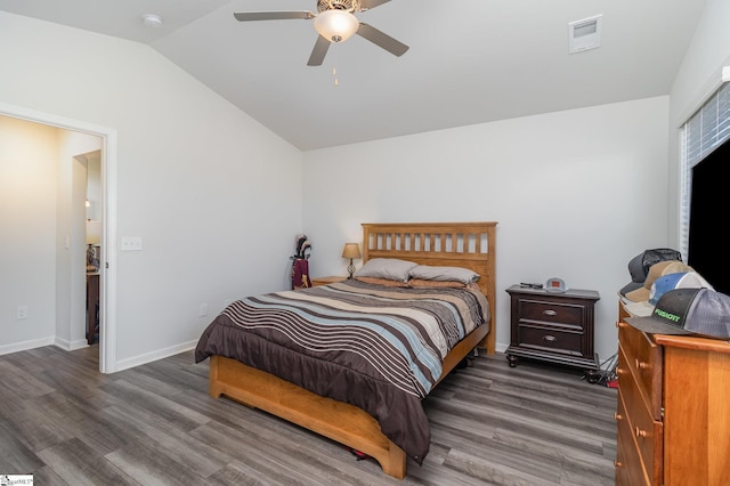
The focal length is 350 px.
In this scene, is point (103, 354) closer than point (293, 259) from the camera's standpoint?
Yes

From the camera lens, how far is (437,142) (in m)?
4.12

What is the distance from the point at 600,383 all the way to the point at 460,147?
2.65 metres

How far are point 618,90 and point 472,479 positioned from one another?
10.7 feet

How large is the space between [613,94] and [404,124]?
6.59ft

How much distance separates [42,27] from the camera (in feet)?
8.93

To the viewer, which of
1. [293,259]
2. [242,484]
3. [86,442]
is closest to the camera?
[242,484]

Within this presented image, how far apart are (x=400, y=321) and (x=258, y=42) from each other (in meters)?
2.75

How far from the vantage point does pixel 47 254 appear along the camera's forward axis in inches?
153

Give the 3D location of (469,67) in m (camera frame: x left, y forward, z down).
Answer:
(-0.91, 3.07, -1.53)

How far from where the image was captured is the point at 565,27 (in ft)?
8.34

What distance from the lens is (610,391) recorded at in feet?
9.16

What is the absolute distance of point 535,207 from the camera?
3.57 metres

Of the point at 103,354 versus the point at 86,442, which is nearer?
the point at 86,442

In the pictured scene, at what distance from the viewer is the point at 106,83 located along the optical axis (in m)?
3.10

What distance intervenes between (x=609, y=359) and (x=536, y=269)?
1.00m

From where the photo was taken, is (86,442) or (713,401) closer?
(713,401)

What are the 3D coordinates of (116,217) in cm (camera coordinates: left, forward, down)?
(225, 317, -23)

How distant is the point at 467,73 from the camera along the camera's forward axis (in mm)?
3143

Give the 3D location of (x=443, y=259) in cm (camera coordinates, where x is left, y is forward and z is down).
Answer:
(-89, 399, 19)

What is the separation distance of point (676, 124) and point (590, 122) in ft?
2.23

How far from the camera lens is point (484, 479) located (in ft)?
5.84

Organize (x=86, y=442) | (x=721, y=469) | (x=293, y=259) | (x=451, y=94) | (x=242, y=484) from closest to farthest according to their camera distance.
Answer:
(x=721, y=469) < (x=242, y=484) < (x=86, y=442) < (x=451, y=94) < (x=293, y=259)
